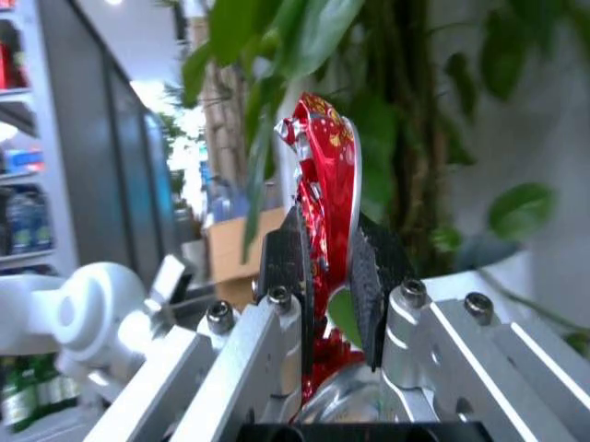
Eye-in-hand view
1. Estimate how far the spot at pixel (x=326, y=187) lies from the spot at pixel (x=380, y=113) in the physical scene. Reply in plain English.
Measured in 3D, the distance from the spot at pixel (x=380, y=113) to the spot at pixel (x=326, y=187) is 308 mm.
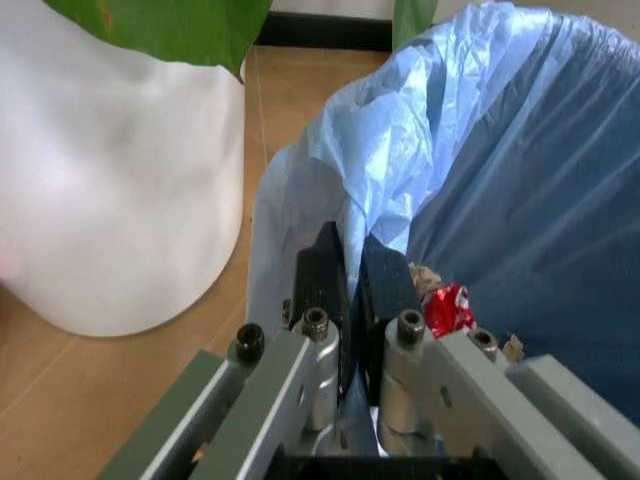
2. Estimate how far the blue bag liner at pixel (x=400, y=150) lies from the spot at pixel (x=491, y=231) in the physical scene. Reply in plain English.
Measured in 3D, the distance from the spot at pixel (x=491, y=231) to the blue bag liner at pixel (x=400, y=150) is 151 mm.
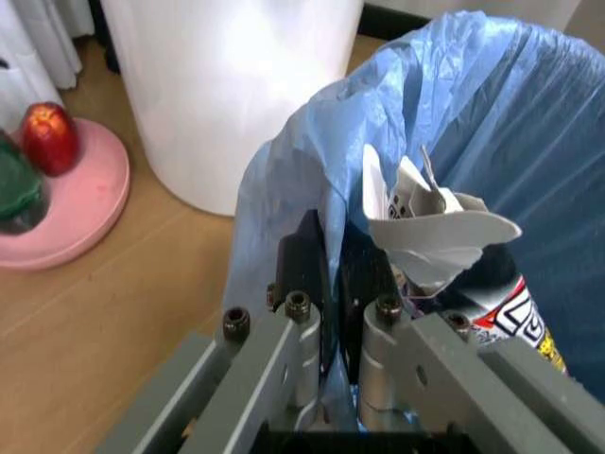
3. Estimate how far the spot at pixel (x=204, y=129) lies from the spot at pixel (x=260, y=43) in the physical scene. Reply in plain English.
Measured in 3D, the distance from the spot at pixel (x=260, y=43) to the spot at pixel (x=204, y=129) is 102 mm.
